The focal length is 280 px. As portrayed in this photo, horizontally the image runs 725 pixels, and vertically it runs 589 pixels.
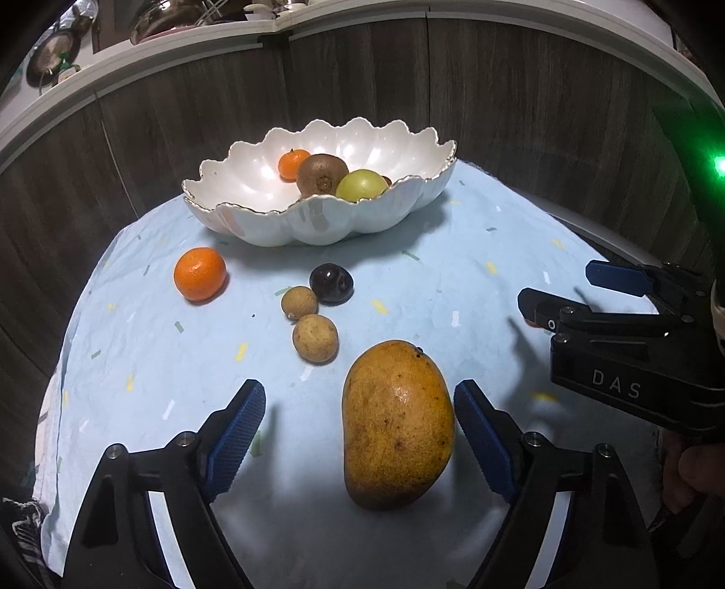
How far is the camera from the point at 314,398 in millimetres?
140

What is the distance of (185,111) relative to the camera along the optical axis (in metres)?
0.368

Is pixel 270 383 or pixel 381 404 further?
pixel 270 383

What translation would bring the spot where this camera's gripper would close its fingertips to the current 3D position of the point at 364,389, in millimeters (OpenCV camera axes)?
(2, -2, -22)

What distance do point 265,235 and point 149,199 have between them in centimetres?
43.9

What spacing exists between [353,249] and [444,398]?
0.502 ft

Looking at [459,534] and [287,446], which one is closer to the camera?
[459,534]

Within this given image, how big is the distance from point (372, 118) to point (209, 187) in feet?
1.262

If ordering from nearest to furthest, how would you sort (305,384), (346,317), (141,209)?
(305,384) → (346,317) → (141,209)

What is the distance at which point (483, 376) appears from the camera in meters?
0.139

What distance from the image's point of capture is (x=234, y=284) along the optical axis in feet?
0.691

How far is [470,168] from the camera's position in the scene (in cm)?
32.6

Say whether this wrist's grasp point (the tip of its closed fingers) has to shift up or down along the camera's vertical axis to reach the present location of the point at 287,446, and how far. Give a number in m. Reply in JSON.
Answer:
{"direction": "down", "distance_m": 0.034}

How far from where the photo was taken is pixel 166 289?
213mm

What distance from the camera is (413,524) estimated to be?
92 mm

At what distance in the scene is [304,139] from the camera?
13.40 inches

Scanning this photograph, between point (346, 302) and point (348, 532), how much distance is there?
0.139 m

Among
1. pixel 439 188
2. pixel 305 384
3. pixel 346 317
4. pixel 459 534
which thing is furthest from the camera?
pixel 439 188

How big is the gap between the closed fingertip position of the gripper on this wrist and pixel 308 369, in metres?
0.036

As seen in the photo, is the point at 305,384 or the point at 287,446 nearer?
the point at 287,446

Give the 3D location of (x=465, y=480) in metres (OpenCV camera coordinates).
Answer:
(0.049, 0.080, 0.103)

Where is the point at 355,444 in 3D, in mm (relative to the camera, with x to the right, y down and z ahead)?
(-1, 54, 101)

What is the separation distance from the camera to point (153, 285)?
0.219m

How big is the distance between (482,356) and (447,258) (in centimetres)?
9.1

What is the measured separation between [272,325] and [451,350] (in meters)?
0.114

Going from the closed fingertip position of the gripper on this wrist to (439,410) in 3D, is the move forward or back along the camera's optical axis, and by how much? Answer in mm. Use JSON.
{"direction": "back", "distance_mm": 30}

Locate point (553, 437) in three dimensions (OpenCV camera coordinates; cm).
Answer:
(10.1, 6.8, 10.7)
